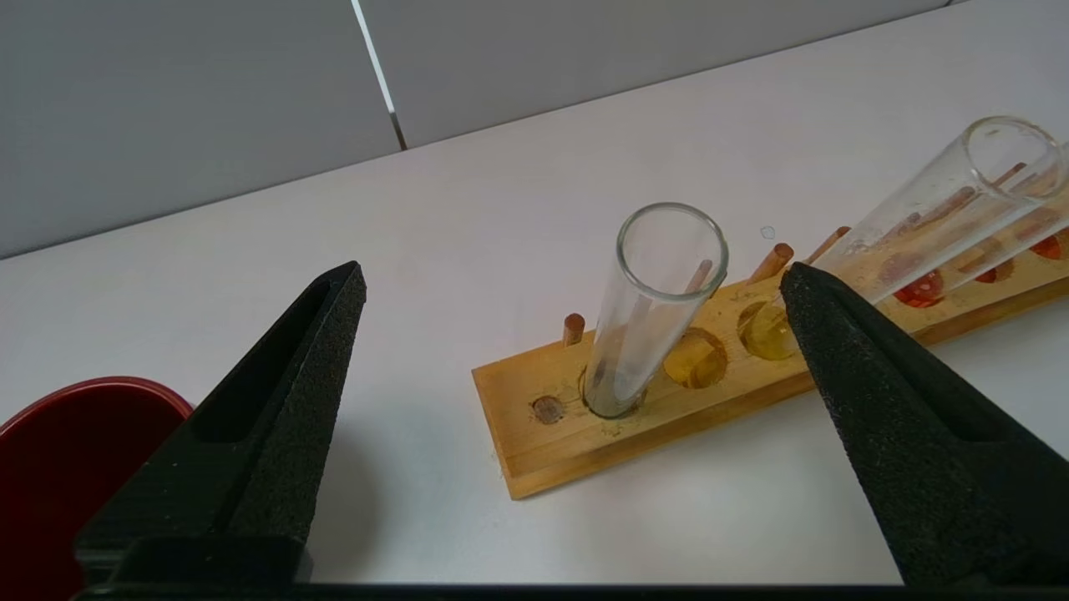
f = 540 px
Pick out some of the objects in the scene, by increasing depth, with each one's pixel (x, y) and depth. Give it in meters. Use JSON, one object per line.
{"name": "clear glass test tube", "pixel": [1000, 169], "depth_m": 0.104}
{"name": "wooden test tube rack", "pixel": [544, 436], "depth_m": 0.179}
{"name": "red cup", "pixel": [63, 456], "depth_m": 0.193}

